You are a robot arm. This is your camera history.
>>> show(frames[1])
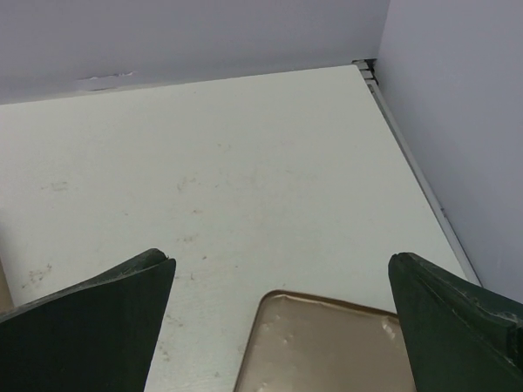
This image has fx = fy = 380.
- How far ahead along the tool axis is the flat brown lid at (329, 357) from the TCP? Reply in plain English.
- It's 5 centimetres.
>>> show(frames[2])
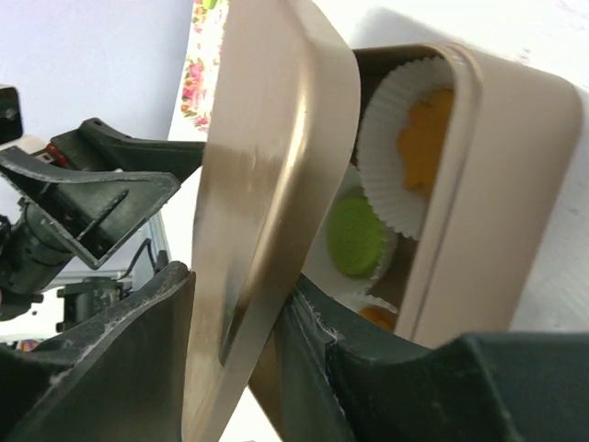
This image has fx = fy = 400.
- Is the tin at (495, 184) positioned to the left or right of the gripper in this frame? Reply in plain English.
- For the tin at (495, 184), it's right.
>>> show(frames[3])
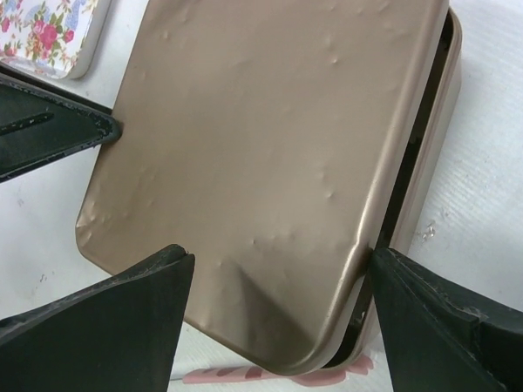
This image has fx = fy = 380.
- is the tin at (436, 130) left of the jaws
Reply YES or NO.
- NO.
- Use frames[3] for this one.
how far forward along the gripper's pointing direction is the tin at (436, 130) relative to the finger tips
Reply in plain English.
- About 5 centimetres, forward only.
